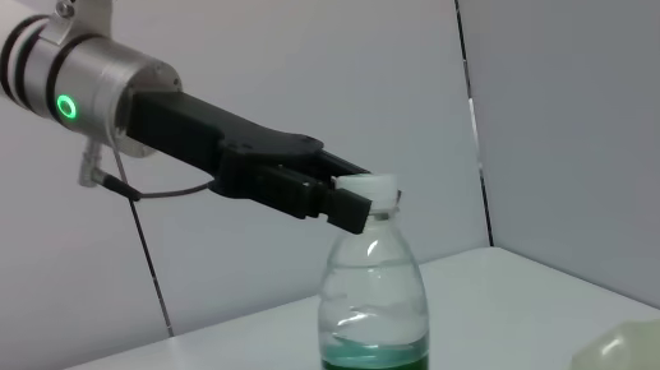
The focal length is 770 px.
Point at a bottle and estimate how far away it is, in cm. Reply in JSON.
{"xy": [373, 323], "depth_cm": 40.5}
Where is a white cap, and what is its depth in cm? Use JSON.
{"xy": [378, 188], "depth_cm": 41.0}
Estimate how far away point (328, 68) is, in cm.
84.7
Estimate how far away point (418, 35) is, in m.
0.872
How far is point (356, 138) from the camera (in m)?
0.881
